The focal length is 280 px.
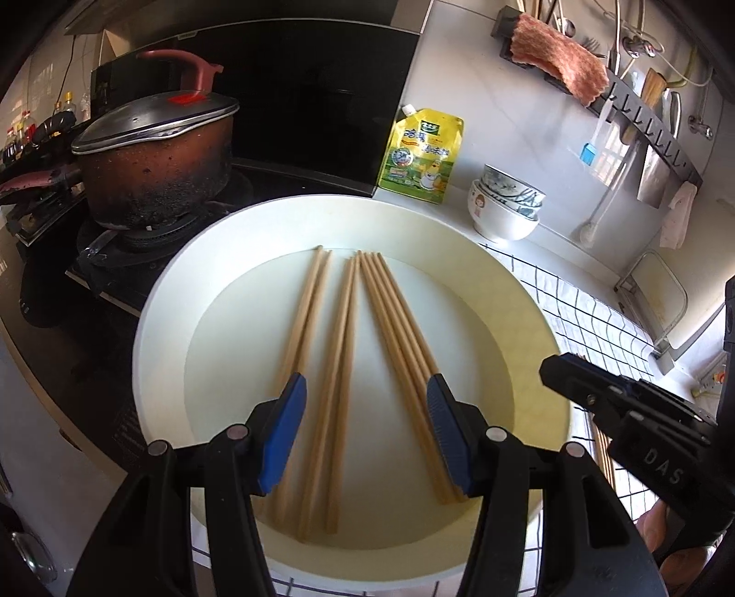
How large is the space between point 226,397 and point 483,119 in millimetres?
551

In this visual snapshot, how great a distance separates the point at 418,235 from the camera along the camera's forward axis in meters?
0.270

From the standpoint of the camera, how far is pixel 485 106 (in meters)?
0.375

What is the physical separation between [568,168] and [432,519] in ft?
1.987

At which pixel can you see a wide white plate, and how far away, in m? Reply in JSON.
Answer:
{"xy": [155, 331], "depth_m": 0.126}

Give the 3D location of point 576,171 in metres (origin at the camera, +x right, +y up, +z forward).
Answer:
(0.421, 0.275, 0.399)

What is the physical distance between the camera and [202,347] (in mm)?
174

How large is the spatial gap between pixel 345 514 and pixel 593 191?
671 millimetres

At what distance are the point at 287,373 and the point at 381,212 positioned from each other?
17.3 cm

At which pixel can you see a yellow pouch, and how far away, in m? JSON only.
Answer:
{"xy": [421, 155], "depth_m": 0.448}

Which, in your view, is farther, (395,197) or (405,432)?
(395,197)

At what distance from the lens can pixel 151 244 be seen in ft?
0.727

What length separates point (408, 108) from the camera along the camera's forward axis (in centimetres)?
39.9

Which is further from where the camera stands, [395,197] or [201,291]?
[395,197]

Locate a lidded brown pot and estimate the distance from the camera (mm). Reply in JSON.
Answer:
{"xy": [155, 169], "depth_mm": 161}

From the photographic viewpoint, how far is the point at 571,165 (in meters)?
0.394

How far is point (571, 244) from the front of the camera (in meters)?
0.500

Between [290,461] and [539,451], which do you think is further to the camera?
[290,461]

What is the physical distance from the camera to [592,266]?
513 millimetres

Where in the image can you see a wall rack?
[643, 106]

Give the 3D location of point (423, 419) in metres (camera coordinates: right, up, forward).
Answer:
(0.038, -0.075, 0.176)
